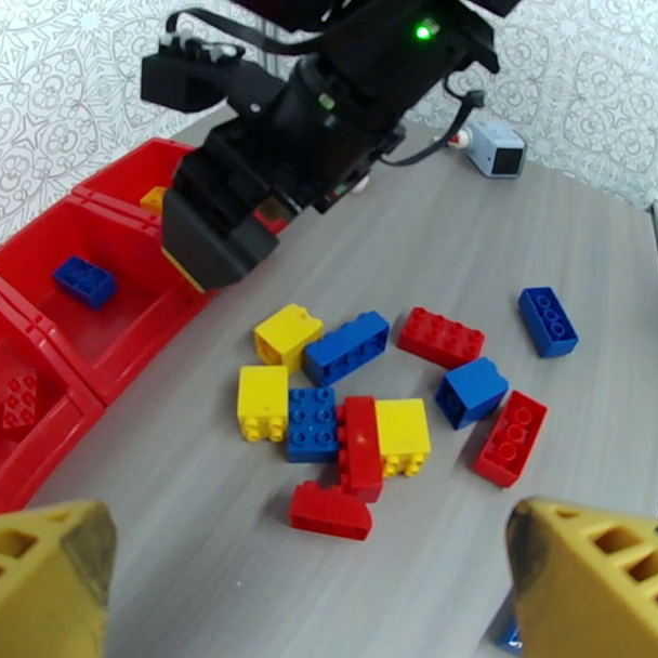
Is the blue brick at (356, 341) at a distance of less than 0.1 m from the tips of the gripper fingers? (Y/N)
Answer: N
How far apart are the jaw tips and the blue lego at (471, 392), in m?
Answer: 0.227
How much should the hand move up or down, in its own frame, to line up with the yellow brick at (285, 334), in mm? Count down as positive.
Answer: 78
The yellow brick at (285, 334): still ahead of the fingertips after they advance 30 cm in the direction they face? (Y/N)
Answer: N
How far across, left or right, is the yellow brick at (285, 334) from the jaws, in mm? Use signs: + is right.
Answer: -12
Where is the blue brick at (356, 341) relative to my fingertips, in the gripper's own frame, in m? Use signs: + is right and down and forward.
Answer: (0.038, 0.079, 0.217)
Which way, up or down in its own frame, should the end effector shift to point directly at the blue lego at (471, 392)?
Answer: down
